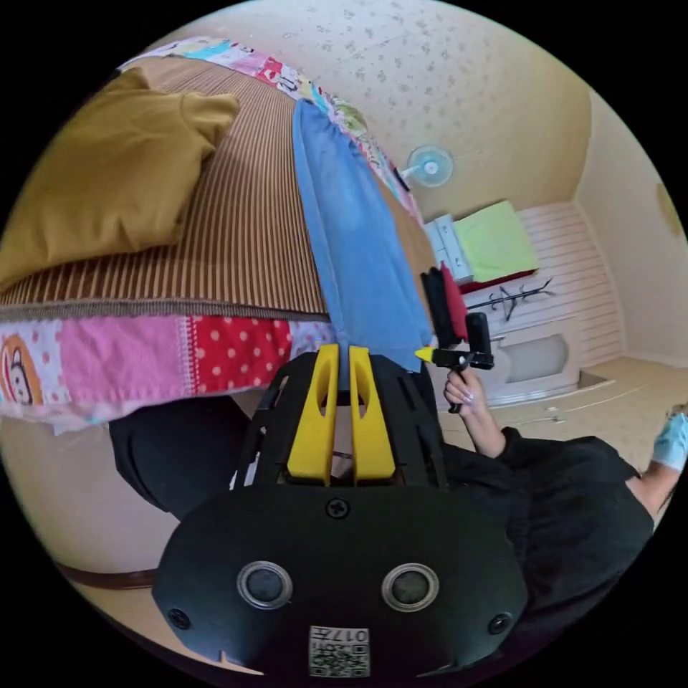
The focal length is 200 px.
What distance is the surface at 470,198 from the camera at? Roughly 1.9 metres from the viewpoint.
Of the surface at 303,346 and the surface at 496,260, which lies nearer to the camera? The surface at 303,346 sits closer.
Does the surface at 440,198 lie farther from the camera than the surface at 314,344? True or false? True
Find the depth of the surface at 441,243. Maybe 2.3 metres.
